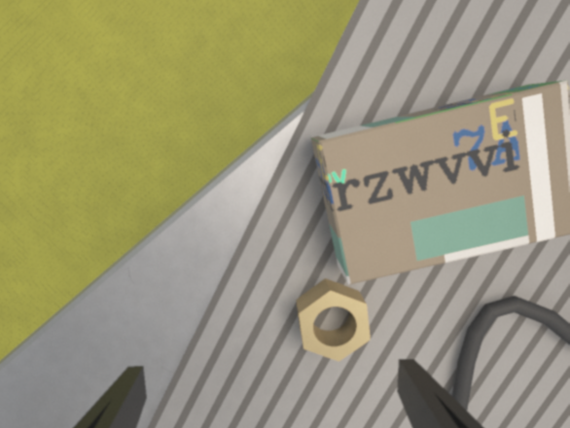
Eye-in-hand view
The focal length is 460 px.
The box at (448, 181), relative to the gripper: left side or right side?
Right.

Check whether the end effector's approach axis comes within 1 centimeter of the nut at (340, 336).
No.

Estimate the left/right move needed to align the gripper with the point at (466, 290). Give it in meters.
Right by 0.080 meters.

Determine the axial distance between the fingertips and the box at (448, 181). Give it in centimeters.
Around 5.0 centimeters.

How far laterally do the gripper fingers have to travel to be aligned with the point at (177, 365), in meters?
Left by 0.038 meters.

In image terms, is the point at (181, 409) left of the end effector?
Yes.

